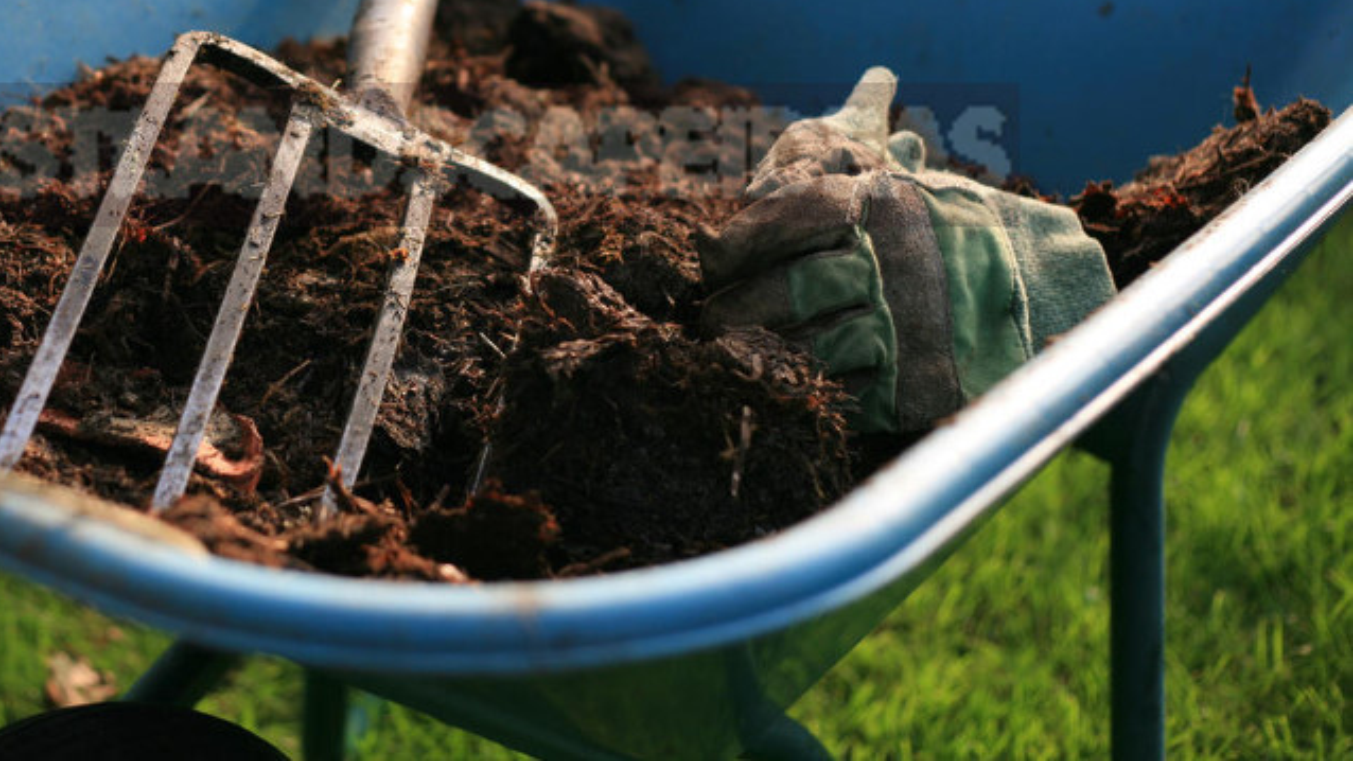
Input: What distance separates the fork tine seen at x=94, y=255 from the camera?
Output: 85.3 cm
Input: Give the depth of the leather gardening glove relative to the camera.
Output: 89.5 cm
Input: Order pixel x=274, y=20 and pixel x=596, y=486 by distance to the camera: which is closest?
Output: Pixel x=596, y=486
